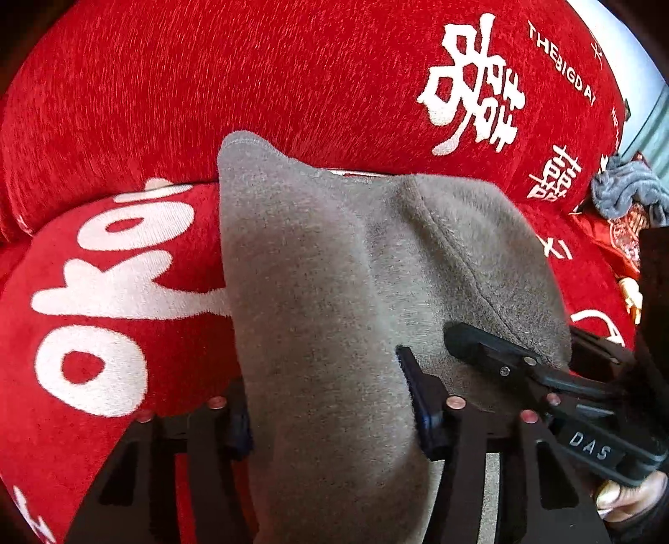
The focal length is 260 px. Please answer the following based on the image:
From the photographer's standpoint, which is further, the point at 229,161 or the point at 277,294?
the point at 229,161

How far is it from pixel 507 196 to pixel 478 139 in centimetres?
19.7

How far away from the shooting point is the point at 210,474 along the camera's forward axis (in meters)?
0.04

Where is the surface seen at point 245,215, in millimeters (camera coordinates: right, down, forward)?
(-42, -33, 111)

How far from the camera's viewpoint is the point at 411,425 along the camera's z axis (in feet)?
0.23

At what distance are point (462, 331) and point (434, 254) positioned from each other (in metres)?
0.05

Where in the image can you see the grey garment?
(335,260)

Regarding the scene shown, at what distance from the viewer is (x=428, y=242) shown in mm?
139

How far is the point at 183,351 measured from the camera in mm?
127

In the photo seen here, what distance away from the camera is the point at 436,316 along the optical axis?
0.395 feet

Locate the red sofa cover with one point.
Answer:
[126,92]

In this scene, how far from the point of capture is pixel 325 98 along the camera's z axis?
17.5 cm

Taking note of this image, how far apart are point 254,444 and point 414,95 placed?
276 mm

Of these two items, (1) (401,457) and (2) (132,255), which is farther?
(2) (132,255)

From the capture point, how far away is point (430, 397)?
0.08m

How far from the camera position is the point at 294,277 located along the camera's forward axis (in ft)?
0.30

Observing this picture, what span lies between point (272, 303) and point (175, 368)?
86 millimetres

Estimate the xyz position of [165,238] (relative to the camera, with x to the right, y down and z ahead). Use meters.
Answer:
(-0.138, -0.038, 0.172)

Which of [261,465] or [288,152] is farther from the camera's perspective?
[288,152]
